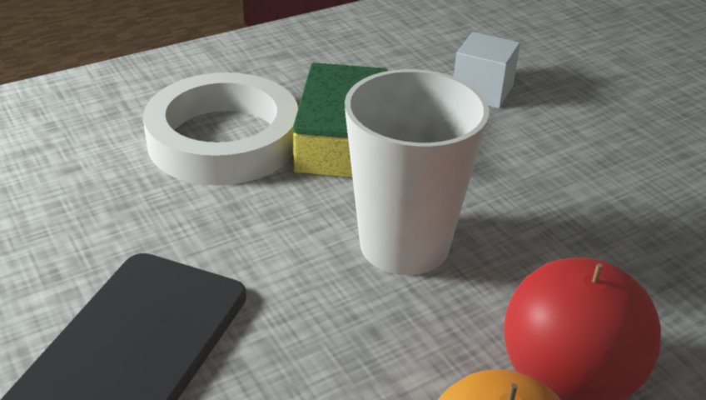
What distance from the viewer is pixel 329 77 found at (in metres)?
0.60

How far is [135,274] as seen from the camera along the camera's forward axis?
1.567ft

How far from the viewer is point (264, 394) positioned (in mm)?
424

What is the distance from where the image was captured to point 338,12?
2.503ft

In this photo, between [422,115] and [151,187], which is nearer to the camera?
[422,115]

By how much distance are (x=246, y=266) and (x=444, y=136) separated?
0.14 metres

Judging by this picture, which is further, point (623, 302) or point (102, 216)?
point (102, 216)

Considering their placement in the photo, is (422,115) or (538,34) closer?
(422,115)

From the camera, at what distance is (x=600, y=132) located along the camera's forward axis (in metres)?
0.62

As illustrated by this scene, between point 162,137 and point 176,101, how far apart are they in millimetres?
51

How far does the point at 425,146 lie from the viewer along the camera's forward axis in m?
0.42

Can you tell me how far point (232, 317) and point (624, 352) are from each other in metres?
0.20

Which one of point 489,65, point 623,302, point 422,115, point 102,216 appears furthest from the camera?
point 489,65

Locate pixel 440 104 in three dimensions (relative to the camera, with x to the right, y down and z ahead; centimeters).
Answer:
(5.1, -5.5, 48.9)

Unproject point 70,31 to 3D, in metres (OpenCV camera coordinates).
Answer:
(-0.775, -0.462, 2.332)

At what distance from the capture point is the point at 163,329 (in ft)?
1.46

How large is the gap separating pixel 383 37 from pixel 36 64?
169.5 cm

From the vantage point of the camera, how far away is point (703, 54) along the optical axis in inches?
28.32

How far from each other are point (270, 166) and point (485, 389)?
0.847ft

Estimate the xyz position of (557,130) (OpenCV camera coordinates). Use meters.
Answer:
(0.149, -0.051, 0.621)

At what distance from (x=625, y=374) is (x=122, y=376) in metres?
0.24

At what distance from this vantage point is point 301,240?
517 millimetres

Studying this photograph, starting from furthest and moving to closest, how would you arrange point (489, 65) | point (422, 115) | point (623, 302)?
point (489, 65), point (422, 115), point (623, 302)
